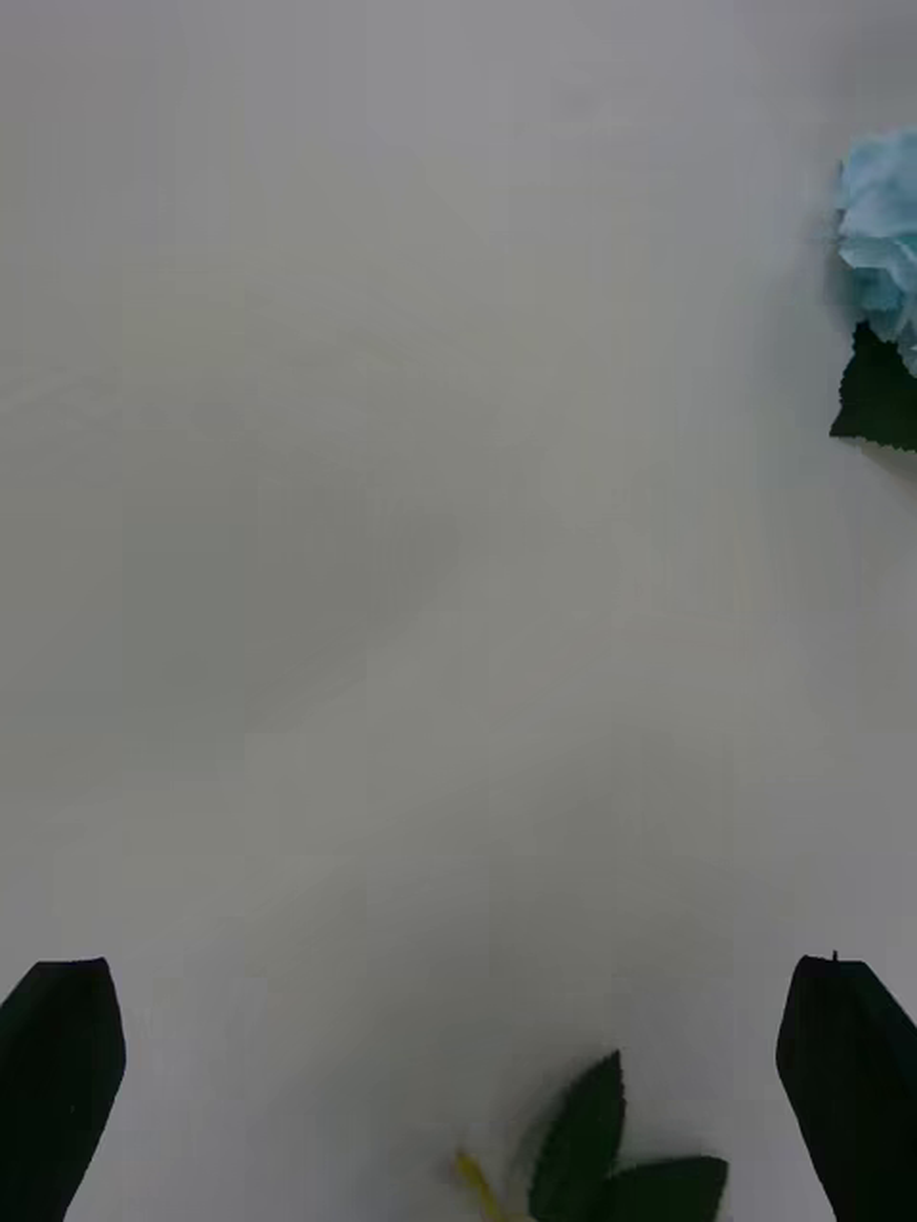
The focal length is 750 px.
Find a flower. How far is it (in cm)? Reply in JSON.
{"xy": [877, 197], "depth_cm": 25.4}
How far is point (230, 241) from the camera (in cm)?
20.2
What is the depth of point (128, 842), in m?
0.179
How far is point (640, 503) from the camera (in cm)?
24.0
